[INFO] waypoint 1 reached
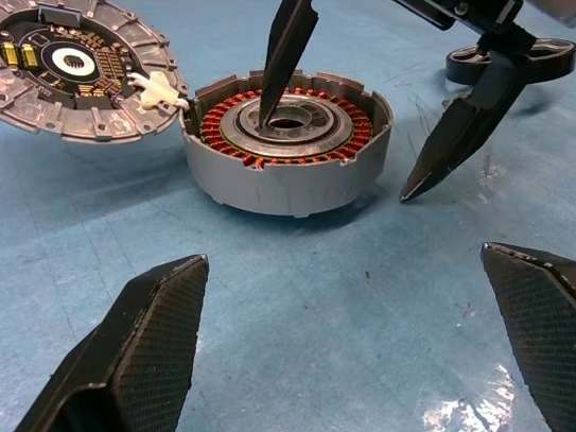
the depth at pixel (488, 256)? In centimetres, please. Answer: Approximately 10.2cm
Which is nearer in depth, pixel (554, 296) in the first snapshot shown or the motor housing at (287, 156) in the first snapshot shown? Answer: Pixel (554, 296) in the first snapshot shown
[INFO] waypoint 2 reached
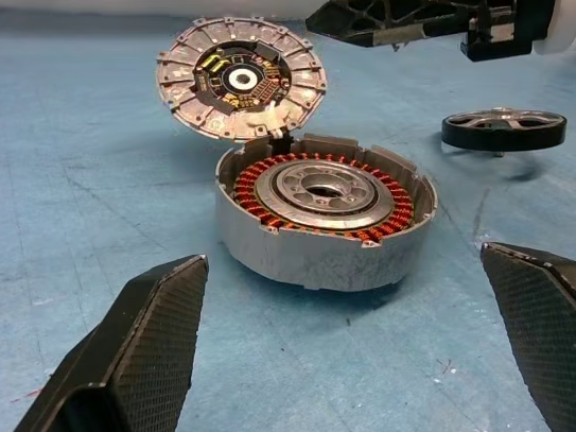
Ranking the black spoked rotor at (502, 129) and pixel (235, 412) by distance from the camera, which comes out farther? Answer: The black spoked rotor at (502, 129)
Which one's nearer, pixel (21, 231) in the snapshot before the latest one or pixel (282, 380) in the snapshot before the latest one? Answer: Pixel (282, 380) in the snapshot before the latest one
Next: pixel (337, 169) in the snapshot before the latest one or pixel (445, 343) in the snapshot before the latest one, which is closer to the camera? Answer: Pixel (445, 343) in the snapshot before the latest one
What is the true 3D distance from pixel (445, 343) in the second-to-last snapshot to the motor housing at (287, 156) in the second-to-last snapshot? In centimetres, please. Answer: Approximately 9.0cm
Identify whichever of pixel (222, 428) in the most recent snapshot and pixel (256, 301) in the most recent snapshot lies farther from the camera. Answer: Pixel (256, 301) in the most recent snapshot
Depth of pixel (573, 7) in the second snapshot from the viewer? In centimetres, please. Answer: Approximately 16.9cm
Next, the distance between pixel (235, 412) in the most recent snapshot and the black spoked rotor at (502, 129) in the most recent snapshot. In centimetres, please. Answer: Approximately 23.8cm
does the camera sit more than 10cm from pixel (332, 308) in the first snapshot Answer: Yes
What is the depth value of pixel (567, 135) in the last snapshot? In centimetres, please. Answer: Approximately 35.1cm
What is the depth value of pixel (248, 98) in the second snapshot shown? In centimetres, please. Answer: Approximately 21.9cm
